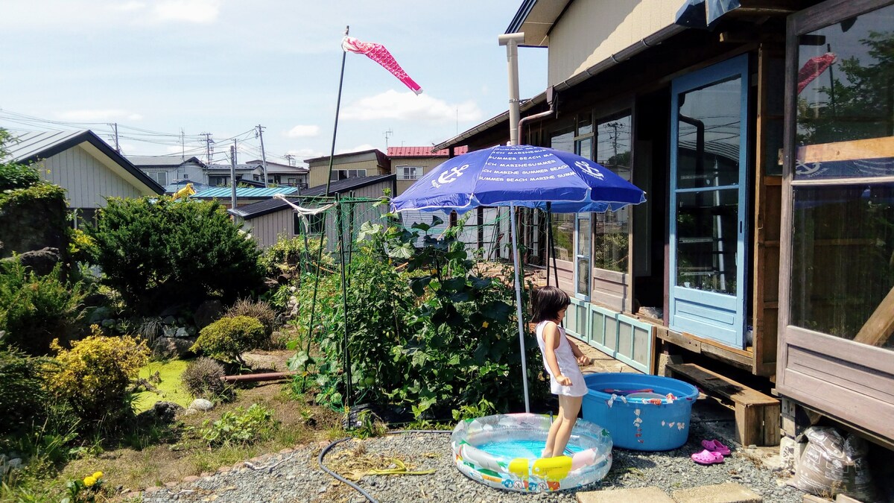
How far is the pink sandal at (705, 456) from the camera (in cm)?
420.3
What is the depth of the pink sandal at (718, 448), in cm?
439.1
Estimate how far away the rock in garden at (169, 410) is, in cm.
596.5
